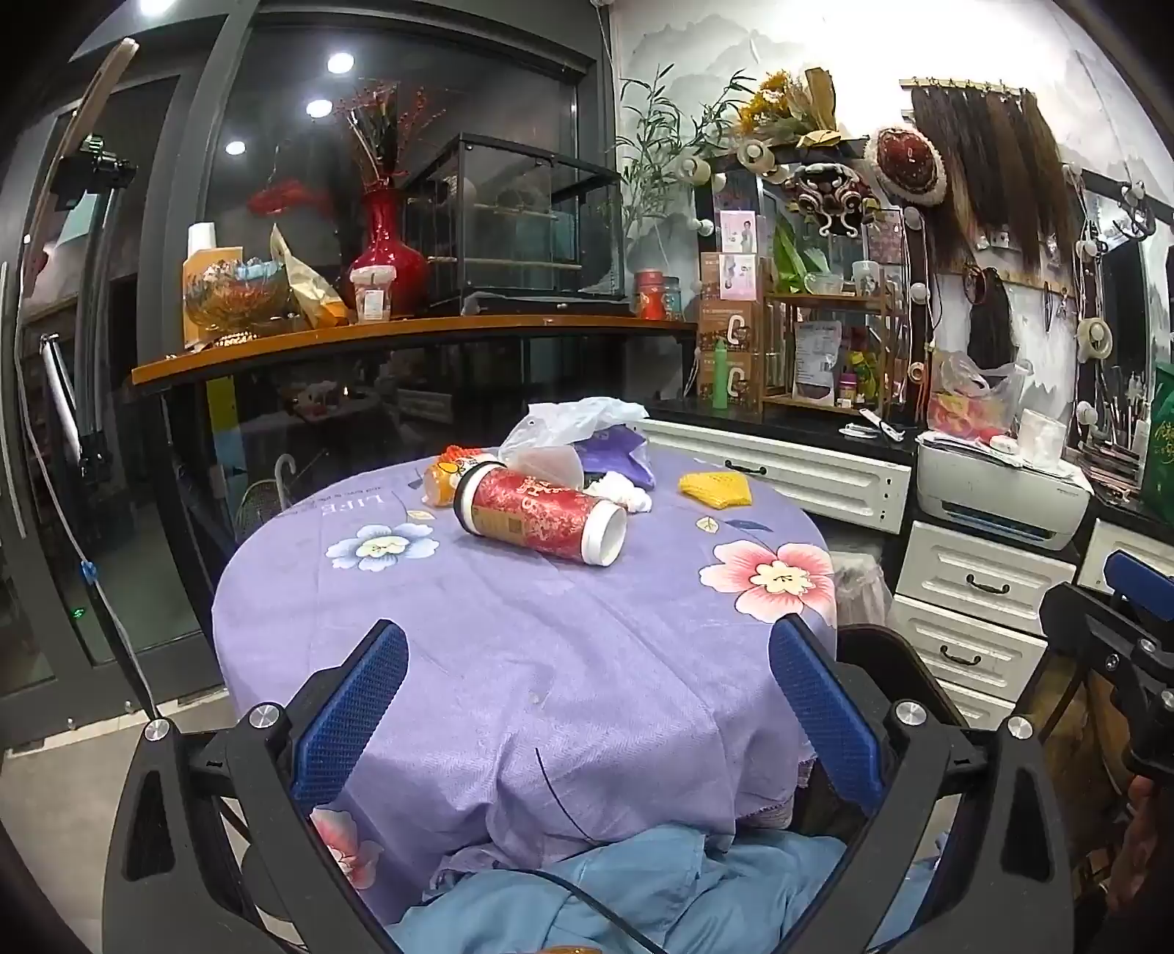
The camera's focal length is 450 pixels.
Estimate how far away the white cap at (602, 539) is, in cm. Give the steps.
True size ≈ 6.1 cm
Edge pixels: (595, 565), (613, 503)
Size in the image = √((613 − 595)² + (565 − 503)²) = 65 px
Depth = focal length × true size ÷ size in the image = 450 × 6.1 ÷ 65 = 42.2 cm
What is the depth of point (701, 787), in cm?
24.0
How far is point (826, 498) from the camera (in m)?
0.90
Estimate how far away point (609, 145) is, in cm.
141.9
